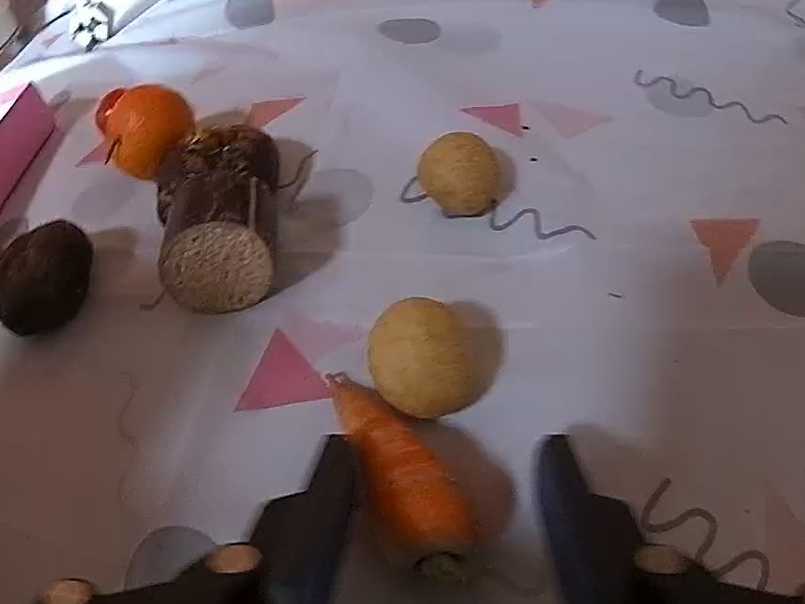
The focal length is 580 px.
Pushing the small yellow fruit at 459,165 to the carrot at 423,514 moves it, in depth from the camera, closer
Toward the carrot at 423,514, the dark rough fruit at 40,274 needs a camera-frame move of 130 millimeters right, 50 millimeters down and 51 millimeters back.
Horizontally in the image, the small yellow fruit at 459,165 is, relative to the dark rough fruit at 40,274, to the right.
Looking at the image, the small yellow fruit at 459,165 is positioned relative to the dark rough fruit at 40,274 in this vertical direction: up.
